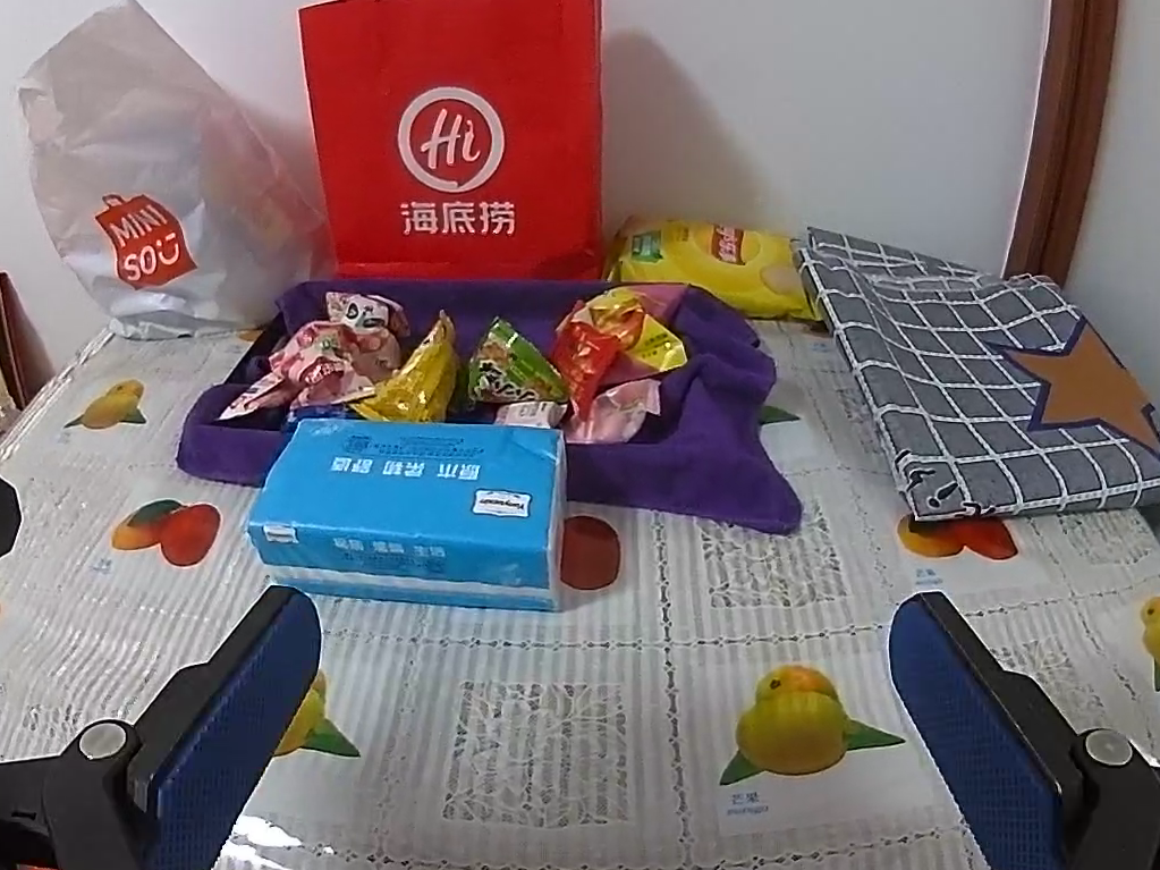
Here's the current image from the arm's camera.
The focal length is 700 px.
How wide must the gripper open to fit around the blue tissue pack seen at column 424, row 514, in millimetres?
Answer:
Close to 92 mm.
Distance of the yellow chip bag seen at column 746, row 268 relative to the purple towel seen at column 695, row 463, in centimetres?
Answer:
Just about 24.9 cm.
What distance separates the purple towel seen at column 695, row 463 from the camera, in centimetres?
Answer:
I'd say 38.8 cm.
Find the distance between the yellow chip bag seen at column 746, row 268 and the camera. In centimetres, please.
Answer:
I'd say 57.8 cm.
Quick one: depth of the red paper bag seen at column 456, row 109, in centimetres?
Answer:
Around 47.9 cm.
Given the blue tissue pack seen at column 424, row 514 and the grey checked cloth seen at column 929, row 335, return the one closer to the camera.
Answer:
The blue tissue pack is closest.
